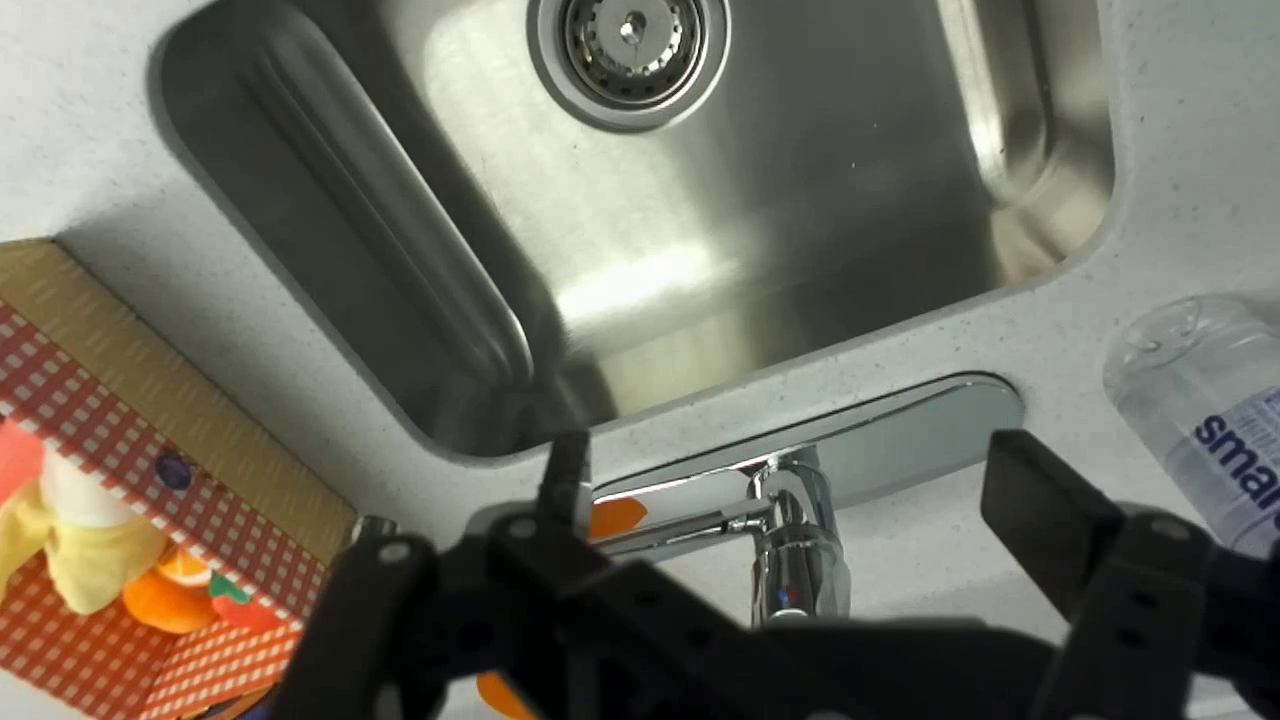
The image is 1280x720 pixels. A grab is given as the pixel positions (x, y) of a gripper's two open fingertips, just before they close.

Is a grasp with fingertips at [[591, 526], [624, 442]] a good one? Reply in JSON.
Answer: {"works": false, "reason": "off_balance"}

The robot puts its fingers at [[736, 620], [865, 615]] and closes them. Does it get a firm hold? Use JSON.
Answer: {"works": false, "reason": "misses"}

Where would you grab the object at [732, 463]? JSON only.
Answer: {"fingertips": [[730, 572], [866, 562]]}

